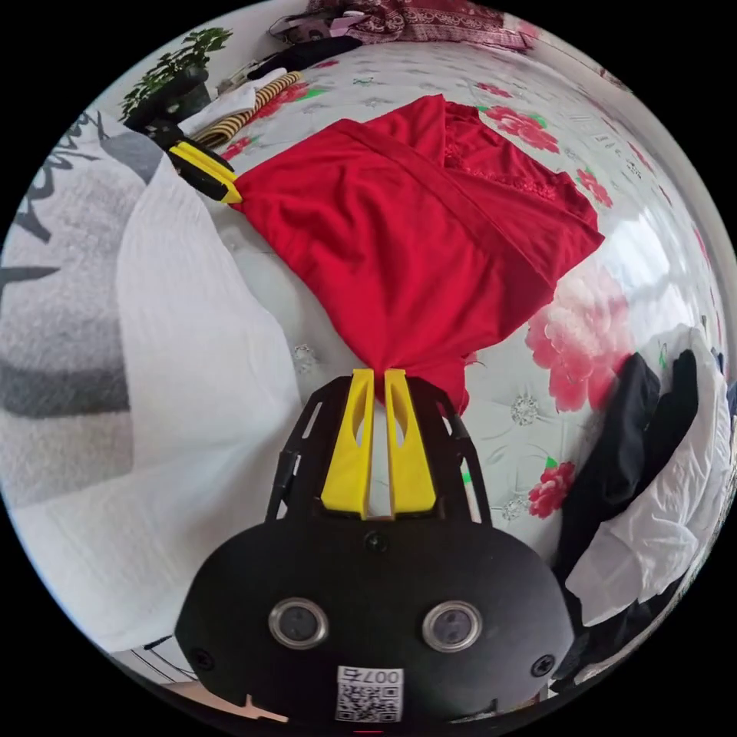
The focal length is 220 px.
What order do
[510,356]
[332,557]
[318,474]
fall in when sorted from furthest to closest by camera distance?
[510,356] > [318,474] > [332,557]

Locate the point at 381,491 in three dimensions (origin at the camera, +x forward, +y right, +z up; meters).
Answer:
(0.205, 0.013, -0.119)

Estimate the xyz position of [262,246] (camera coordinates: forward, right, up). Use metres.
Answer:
(0.209, -0.125, 0.152)

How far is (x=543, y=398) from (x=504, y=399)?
1.78 inches

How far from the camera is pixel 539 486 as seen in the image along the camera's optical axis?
6.93 inches

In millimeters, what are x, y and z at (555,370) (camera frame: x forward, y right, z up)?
(170, 189, 6)

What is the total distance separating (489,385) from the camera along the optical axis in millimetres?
184

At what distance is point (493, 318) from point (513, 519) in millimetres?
221

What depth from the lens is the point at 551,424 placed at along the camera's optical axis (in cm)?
17.2

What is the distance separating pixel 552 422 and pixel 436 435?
19.0 centimetres

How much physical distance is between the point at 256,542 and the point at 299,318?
19.7 centimetres

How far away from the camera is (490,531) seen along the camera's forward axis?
43mm

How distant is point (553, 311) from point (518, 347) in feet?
0.196

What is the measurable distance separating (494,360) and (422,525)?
178mm

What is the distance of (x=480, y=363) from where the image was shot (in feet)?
0.607

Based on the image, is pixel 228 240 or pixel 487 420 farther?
pixel 228 240

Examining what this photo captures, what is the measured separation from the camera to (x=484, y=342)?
6.37 inches

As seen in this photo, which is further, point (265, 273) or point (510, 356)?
point (265, 273)

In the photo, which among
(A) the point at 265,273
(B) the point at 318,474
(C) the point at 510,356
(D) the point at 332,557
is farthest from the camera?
(A) the point at 265,273

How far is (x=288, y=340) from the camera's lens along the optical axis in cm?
20.8

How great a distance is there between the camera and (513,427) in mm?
181

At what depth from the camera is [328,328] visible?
20.2 cm

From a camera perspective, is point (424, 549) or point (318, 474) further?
point (318, 474)
